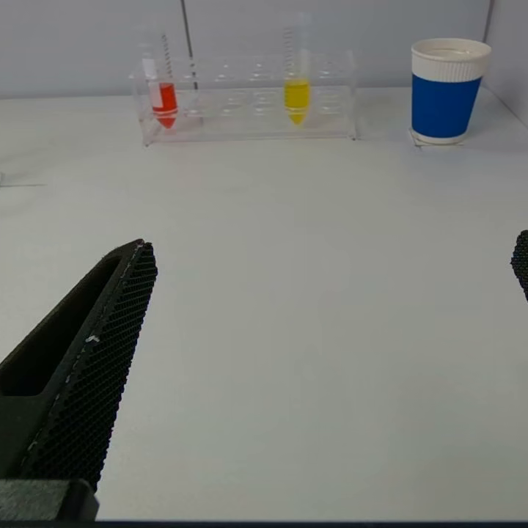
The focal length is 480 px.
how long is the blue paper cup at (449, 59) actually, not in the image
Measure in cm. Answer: 10.8 centimeters.
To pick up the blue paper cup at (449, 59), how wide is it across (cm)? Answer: 6.2 centimeters.
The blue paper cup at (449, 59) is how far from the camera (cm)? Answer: 44.3 centimeters.
